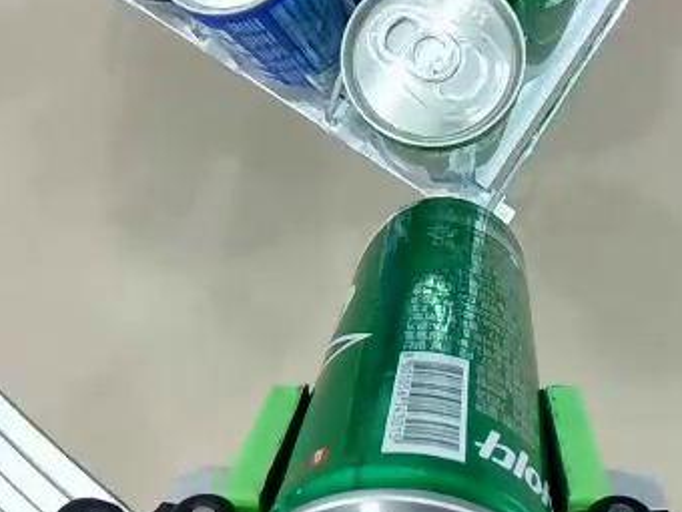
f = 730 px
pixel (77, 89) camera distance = 0.368m
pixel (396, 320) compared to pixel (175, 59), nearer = pixel (396, 320)
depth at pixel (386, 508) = 0.093m
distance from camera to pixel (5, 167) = 0.376m
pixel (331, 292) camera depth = 0.344m
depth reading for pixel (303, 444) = 0.113m
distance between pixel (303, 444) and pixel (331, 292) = 0.232m
